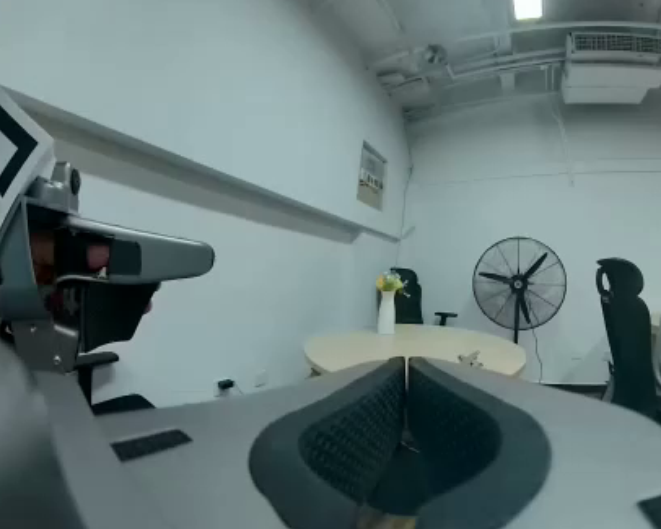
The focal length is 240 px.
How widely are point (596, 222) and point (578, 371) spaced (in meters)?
1.469

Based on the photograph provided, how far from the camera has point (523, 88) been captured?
1744 millimetres

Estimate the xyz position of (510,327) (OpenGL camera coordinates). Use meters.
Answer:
(1.487, -0.600, -1.705)

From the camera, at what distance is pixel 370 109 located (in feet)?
6.782

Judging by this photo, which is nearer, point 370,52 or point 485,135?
point 370,52

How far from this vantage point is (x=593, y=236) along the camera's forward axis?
140.3 centimetres

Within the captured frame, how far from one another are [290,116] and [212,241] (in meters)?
0.875

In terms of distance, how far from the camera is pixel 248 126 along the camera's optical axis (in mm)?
1222

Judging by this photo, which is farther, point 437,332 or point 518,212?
point 518,212

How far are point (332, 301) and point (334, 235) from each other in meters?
0.558

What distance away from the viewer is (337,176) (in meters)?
1.805

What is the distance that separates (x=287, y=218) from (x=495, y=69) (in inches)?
96.77

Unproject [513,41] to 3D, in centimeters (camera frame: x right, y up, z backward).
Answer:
(163.9, 221.0, -134.6)

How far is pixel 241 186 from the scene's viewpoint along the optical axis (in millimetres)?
1390

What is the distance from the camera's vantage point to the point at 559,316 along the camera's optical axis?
1610 mm

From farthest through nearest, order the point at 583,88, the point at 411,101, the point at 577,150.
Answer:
the point at 411,101, the point at 577,150, the point at 583,88

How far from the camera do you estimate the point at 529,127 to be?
1787 mm

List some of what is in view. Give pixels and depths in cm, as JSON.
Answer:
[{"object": "tabletop", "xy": [432, 344], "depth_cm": 110.6}]
